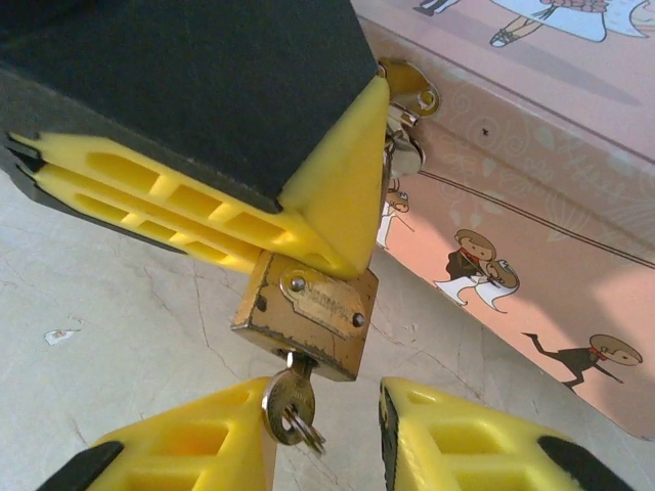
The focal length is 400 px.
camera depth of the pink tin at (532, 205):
10.8 cm
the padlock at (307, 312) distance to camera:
8.2 cm
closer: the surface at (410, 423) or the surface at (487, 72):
the surface at (410, 423)
